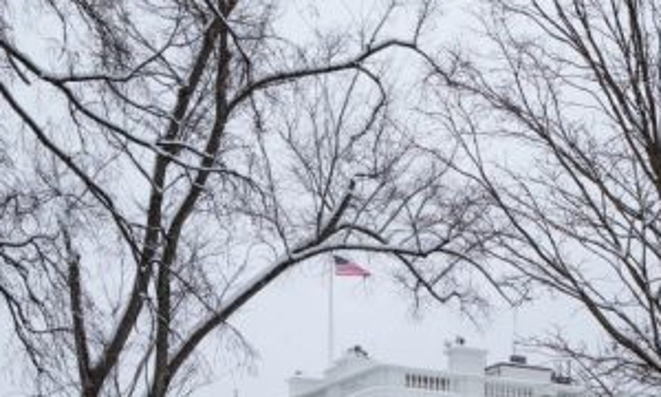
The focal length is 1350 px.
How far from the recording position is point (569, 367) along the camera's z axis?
1452 centimetres

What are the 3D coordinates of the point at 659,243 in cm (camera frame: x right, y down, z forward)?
(315, 44, 1302)

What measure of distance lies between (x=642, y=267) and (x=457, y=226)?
225 centimetres

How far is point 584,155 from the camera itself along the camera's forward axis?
1372 cm

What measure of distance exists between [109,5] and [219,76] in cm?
450

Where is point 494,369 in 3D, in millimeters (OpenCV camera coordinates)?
(5428, 5660, 44681)

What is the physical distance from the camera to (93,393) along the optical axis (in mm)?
14129

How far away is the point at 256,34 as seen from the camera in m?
13.4

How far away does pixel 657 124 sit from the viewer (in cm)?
1352

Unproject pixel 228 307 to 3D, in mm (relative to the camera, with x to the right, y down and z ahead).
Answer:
(-1100, 1171, 14383)

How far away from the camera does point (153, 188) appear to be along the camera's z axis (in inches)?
571

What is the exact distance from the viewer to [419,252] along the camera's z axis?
14811mm

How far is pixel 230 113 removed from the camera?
595 inches

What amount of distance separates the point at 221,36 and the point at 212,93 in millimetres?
2629

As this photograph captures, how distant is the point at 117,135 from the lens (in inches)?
408

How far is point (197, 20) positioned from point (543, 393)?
102 feet
